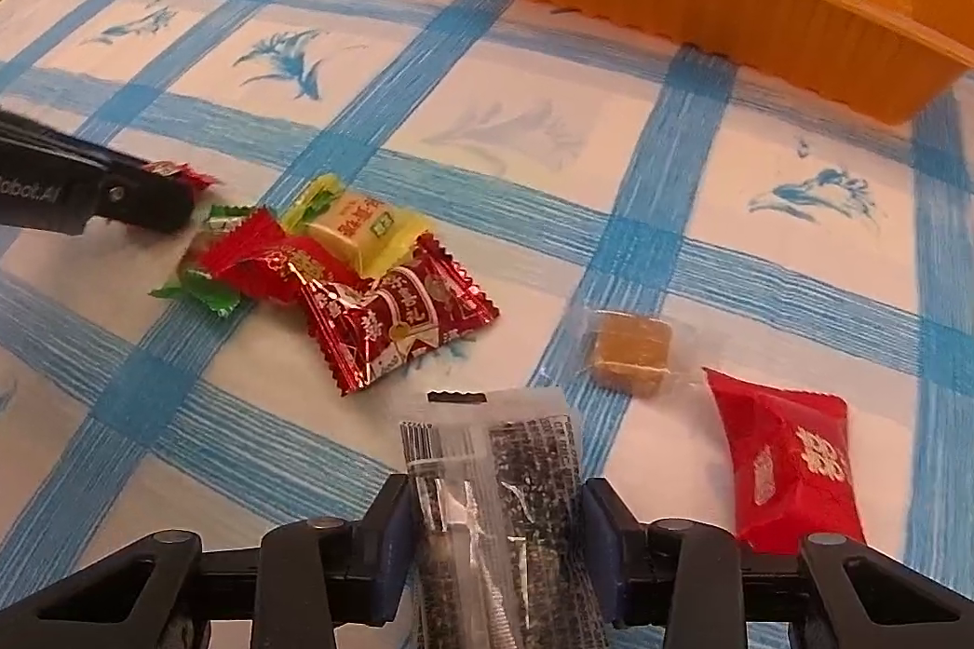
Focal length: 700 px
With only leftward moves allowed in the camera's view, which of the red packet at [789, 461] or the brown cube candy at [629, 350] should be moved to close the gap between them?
the red packet

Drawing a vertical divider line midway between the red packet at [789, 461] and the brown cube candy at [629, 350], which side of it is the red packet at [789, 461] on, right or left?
right

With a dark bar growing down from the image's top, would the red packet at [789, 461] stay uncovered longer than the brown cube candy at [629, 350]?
yes

